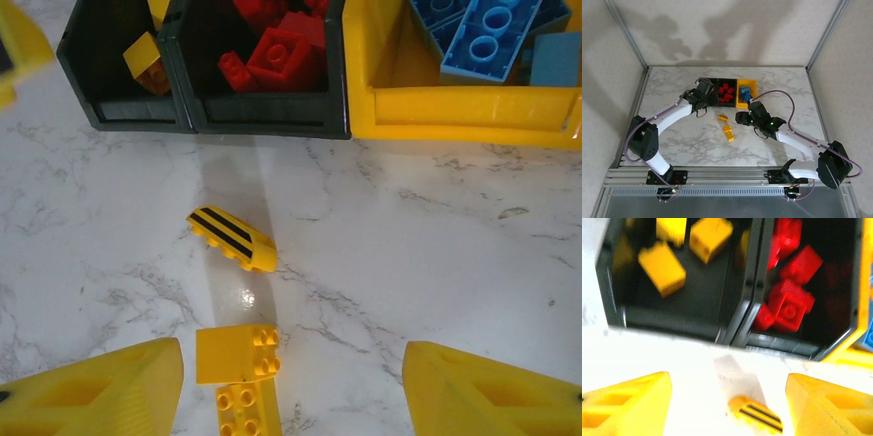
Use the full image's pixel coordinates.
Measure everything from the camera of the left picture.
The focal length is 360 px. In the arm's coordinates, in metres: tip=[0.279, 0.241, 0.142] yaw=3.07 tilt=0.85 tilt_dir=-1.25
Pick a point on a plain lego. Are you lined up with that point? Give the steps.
Plain lego: at (238, 356)
Going straight down, the gripper lands at: (384, 351)
Gap right in the image ≈ -0.076 m
Gap up in the image ≈ -0.002 m
Image right, in the arm's axes = (cos(yaw), sin(yaw)) = (cos(3.07), sin(3.07)) = (-0.997, 0.072)
Image up, in the arm's axes = (-sin(yaw), cos(yaw)) = (-0.072, -0.997)
Move = gap right · image right + gap up · image up = -0.076 · (-0.997, 0.072) + (-0.002) · (-0.072, -0.997) = (0.076, -0.003) m
Goal = tip + move = (0.279, 0.241) + (0.076, -0.003) = (0.355, 0.238) m
Length of the move = √(0.076² + (-0.003)²) = 0.076 m
Lined up (within 0.02 m)? 0.076 ≥ 0.02, so no
